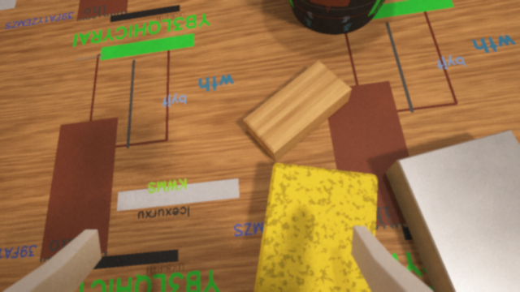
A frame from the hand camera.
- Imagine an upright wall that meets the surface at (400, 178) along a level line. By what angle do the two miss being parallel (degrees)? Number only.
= 1
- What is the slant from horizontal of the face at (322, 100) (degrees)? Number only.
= 0
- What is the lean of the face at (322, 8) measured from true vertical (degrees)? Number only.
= 13
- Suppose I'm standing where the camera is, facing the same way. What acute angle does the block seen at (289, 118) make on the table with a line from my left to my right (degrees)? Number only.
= 39
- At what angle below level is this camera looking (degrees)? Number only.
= 69
